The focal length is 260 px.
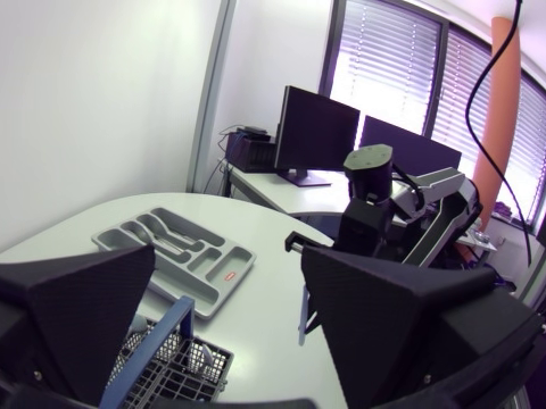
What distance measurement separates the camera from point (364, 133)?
1707 millimetres

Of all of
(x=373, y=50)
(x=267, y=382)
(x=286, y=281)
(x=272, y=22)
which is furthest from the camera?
(x=373, y=50)

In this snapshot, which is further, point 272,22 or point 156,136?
point 272,22

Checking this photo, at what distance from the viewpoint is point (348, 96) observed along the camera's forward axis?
2.23 metres

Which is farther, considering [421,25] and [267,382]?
[421,25]

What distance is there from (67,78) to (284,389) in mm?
907

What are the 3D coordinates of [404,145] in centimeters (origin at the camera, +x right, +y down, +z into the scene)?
(98.4, -40.5, 169.7)

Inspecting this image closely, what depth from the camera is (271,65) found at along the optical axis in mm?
1996

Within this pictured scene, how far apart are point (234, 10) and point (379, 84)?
183.1 centimetres

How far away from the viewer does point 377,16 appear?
6.308 ft

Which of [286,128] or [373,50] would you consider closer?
[286,128]

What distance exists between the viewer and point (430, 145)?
66.00 inches

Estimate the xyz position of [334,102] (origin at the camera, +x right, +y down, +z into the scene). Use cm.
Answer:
(40.0, -61.6, 147.9)

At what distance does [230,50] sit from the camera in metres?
1.53

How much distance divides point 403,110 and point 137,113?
236.5 cm

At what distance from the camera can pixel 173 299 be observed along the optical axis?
47.7cm

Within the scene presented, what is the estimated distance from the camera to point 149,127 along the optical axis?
0.96 metres

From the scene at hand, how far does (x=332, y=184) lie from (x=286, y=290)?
3.961 feet

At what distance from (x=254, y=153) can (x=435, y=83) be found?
208.9cm

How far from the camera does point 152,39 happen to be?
2.502 ft

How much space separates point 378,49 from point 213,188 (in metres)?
2.04

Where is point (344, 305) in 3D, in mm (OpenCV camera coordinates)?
(23, 31, 74)

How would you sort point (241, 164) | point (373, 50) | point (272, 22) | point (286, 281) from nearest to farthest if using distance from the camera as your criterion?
point (286, 281) → point (241, 164) → point (272, 22) → point (373, 50)
